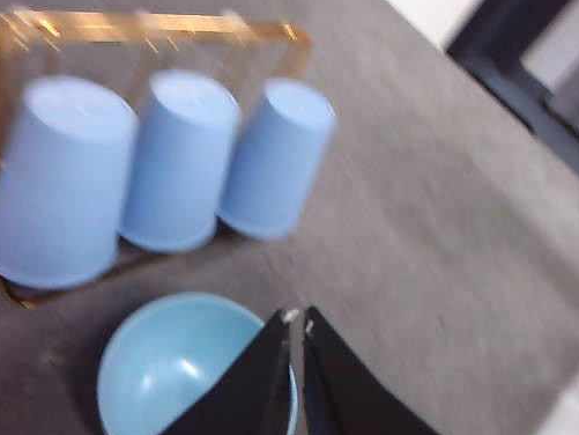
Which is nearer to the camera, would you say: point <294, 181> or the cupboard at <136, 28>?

The cupboard at <136, 28>.

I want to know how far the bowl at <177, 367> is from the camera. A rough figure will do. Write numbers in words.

Thirty-six centimetres.

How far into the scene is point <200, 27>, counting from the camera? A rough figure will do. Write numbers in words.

Thirty-six centimetres.

